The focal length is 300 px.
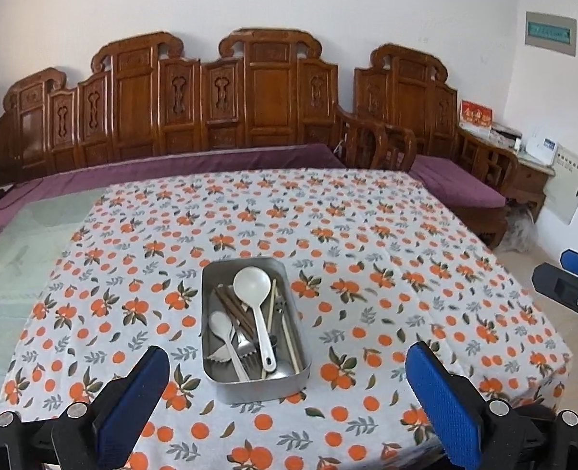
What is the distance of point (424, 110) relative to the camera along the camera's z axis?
1.538 m

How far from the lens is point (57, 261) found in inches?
19.69

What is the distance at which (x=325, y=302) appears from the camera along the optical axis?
0.457 metres

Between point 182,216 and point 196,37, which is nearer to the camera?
point 182,216

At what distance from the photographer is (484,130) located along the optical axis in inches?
62.69

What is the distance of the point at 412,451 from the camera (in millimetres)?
266

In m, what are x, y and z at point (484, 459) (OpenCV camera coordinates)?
(0.049, 0.054, 0.045)

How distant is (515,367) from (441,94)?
67.04 inches

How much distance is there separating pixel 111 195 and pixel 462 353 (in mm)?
930

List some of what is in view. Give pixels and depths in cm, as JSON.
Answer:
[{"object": "side table", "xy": [524, 172], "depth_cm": 130.5}, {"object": "large white spoon", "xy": [254, 292], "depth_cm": 42.7}, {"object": "small white spoon", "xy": [223, 327], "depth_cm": 38.5}, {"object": "fork", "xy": [244, 346], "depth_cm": 37.4}, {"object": "metal tray", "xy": [212, 273], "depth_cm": 44.4}, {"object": "orange-print cloth", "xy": [337, 235], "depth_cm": 62.1}]

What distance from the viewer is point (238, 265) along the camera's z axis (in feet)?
1.503

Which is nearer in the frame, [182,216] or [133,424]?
[133,424]

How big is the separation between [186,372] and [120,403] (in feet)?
0.992

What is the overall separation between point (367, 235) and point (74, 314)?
23.52 inches

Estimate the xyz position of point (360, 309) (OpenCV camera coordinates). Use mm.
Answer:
(113, 116, 447)

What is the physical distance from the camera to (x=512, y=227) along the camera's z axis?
153.1cm

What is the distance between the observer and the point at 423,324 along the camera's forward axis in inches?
16.57
